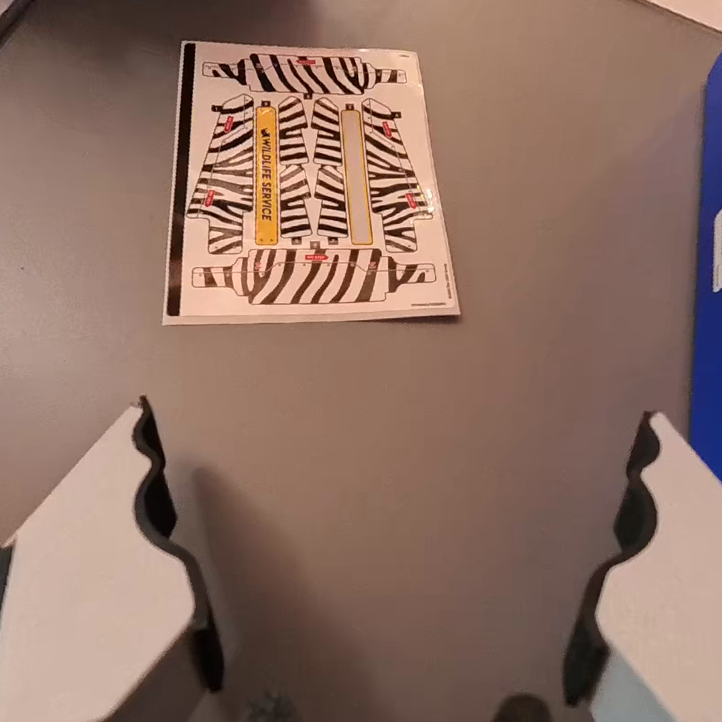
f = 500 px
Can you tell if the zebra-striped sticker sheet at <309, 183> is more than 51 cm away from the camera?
No
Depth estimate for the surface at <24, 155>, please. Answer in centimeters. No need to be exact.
22
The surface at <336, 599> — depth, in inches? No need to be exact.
6
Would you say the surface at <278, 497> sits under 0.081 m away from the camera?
No
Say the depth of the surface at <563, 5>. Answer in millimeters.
291
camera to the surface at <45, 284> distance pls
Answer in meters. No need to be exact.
0.19
